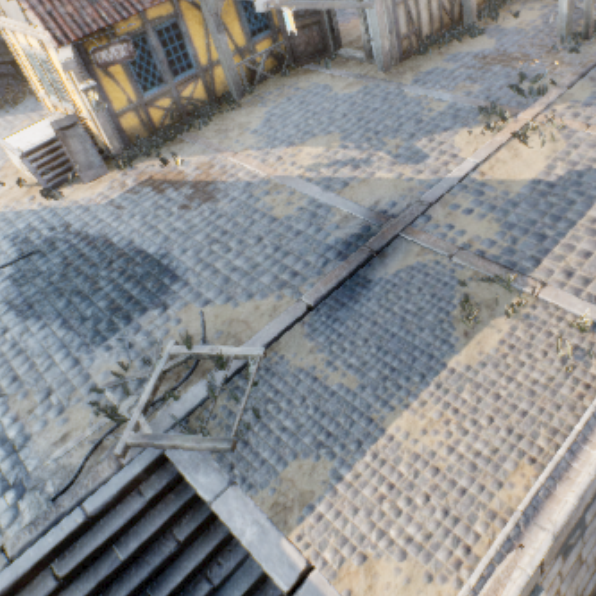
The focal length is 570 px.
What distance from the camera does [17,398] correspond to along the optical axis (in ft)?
29.1

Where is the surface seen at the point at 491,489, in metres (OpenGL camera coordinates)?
(2.05, -1.97, -6.12)

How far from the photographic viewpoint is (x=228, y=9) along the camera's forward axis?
13637 millimetres

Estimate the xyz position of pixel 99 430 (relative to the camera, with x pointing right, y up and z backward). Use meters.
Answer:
(-2.58, -1.68, -8.04)

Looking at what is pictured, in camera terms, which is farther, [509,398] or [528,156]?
[528,156]

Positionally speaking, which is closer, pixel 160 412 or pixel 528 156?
pixel 160 412

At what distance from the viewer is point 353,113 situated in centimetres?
1262

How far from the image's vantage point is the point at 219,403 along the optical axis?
25.8ft

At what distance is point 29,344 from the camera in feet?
31.7

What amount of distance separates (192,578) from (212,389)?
2.16 metres

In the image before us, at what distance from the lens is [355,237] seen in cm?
952

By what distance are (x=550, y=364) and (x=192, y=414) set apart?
4.60 m

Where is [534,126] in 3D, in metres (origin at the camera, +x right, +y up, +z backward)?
(4.48, 3.27, -10.21)

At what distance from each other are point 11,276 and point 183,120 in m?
5.56

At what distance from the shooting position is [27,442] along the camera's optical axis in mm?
8218

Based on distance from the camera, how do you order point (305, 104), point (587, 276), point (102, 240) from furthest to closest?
point (305, 104) > point (102, 240) > point (587, 276)

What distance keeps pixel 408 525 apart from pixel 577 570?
2477 mm

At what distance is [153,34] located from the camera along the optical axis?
41.8 ft

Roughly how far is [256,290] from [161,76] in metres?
7.10

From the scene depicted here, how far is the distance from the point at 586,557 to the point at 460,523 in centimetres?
226

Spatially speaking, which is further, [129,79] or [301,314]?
[129,79]

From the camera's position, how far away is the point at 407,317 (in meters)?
8.04

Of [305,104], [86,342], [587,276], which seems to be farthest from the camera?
[305,104]
